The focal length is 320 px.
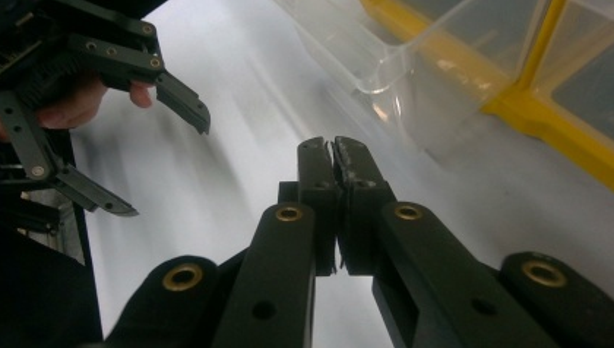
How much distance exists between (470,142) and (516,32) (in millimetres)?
71

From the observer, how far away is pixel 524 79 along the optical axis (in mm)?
156

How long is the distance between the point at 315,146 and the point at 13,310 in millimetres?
288

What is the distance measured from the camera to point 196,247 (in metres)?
0.22

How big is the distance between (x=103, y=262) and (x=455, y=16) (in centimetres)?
27.6

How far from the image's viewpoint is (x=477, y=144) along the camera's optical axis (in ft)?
0.61

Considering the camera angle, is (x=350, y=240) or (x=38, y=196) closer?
(x=350, y=240)

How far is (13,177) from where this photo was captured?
0.16 metres

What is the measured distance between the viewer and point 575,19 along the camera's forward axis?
0.387ft

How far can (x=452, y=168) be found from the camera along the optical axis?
18.4 centimetres

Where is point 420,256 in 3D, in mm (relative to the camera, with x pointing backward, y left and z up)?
(-61, -22, -16)

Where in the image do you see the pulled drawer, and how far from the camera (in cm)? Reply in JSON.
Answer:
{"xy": [392, 73], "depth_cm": 10.4}

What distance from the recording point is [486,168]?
17.8cm

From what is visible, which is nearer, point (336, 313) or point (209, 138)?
point (336, 313)

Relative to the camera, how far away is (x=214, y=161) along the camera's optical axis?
246mm

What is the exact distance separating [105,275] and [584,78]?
0.31m

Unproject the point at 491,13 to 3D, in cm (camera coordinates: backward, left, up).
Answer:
(-10.9, -6.4, 5.6)

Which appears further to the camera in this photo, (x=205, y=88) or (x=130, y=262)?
(x=205, y=88)
